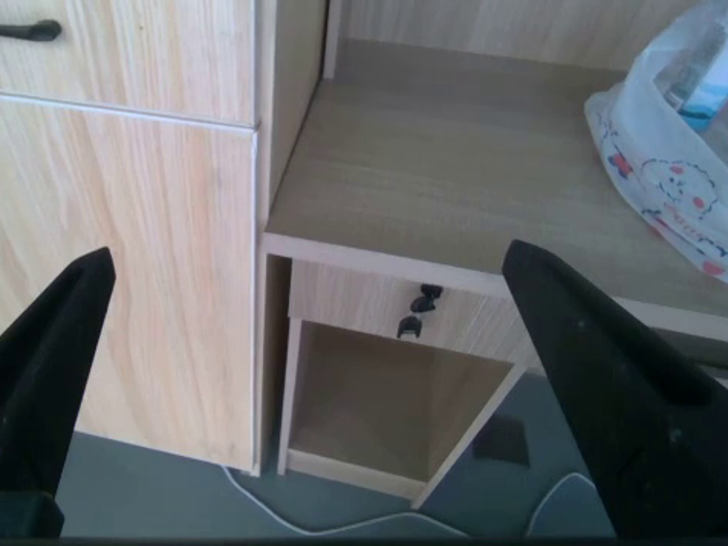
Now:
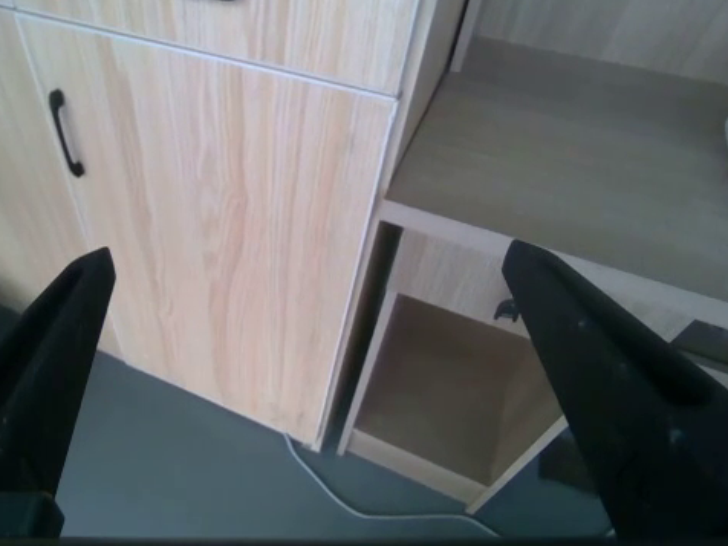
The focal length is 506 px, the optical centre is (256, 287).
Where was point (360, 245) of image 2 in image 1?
[251, 280]
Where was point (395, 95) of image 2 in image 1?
[252, 126]
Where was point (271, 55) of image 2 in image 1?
[111, 95]
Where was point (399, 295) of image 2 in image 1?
[304, 322]
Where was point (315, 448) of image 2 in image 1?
[255, 474]
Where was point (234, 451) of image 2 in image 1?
[171, 494]
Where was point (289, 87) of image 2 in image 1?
[139, 128]
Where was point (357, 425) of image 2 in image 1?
[291, 446]
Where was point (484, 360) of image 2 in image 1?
[406, 354]
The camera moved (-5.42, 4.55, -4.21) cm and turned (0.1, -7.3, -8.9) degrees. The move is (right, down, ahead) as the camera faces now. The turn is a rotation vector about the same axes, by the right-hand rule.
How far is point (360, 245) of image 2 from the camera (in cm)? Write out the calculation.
In image 1: (251, 280)
Lens distortion: small
Without the rotation = (251, 280) rotated by (-0.1, 7.3, 8.9) degrees = (317, 285)
Shift in x = 317 - 360 = -43 px
Pixels from centre = 317 - 256 = 61 px
Depth = (focal length · move right - pixels from centre · move ahead) / shift = (506 · (-5.42) - 61 · (-4.21)) / (-43) = (-2742.52 - (-256.81)) / (-43) = -2485.71 / (-43) = 57.8 cm
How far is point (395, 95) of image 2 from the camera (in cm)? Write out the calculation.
In image 1: (252, 126)
Lens distortion: small
Without the rotation = (252, 126) rotated by (-0.1, 7.3, 8.9) degrees = (342, 132)
Shift in x = 342 - 395 = -53 px
Pixels from centre = 342 - 256 = 86 px
Depth = (focal length · move right - pixels from centre · move ahead) / shift = (506 · (-5.42) - 86 · (-4.21)) / (-53) = (-2742.52 - (-362.06)) / (-53) = -2380.46 / (-53) = 44.9 cm
